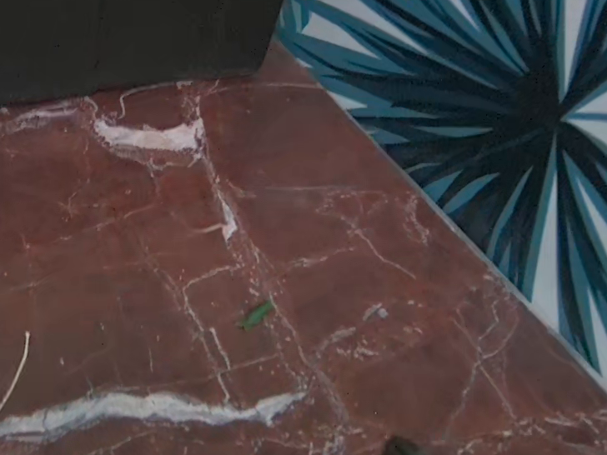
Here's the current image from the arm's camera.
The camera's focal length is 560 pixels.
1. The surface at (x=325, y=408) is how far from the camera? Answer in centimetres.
24.9 centimetres.
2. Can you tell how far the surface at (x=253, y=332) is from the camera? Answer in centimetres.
25.9 centimetres.
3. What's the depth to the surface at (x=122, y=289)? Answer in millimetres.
249 millimetres.
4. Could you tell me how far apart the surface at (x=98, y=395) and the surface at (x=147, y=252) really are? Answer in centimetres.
7.0 centimetres.
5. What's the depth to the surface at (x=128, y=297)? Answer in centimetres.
24.7 centimetres.
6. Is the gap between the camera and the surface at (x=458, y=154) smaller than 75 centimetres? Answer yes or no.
Yes.
